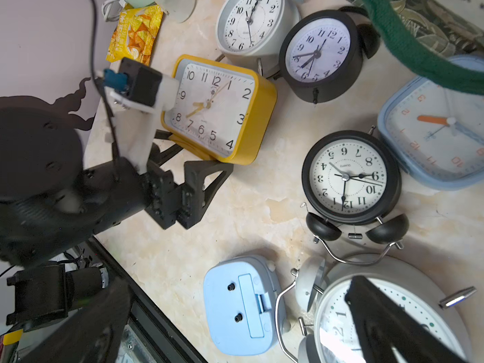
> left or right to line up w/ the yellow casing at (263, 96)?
right
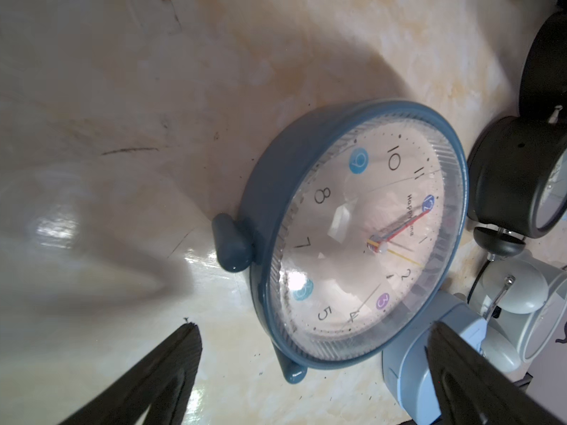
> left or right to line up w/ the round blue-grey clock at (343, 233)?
right
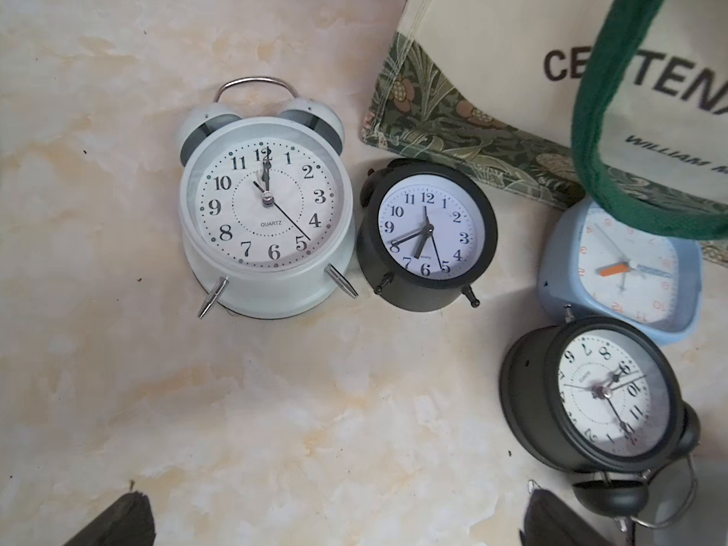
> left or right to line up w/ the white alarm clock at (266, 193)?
left
